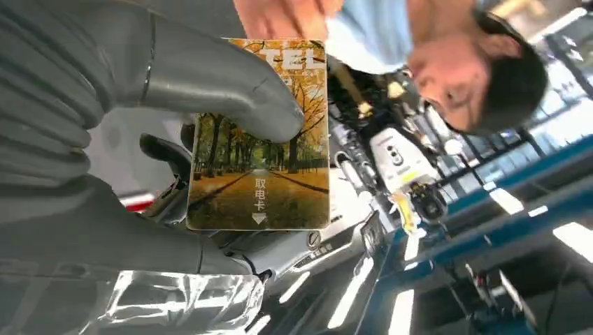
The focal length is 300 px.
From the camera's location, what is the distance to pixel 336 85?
203.4 cm

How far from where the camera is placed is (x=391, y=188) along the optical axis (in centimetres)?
180.2

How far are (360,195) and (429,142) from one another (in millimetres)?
528

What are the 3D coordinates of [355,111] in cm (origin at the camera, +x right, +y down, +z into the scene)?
(37.9, -38.0, 195.6)

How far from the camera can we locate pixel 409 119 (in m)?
1.863

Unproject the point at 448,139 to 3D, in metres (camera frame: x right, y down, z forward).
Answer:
(0.883, -0.175, 1.754)

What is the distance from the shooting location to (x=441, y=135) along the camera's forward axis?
1.772m

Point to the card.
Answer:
[260,167]

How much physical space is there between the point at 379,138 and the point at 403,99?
0.309 metres

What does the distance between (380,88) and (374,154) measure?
0.443 meters

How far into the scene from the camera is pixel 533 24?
2.241m

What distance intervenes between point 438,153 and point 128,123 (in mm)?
1648

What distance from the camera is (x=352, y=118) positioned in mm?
1968

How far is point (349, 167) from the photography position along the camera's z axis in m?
1.961

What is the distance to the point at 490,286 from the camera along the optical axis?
1670 millimetres
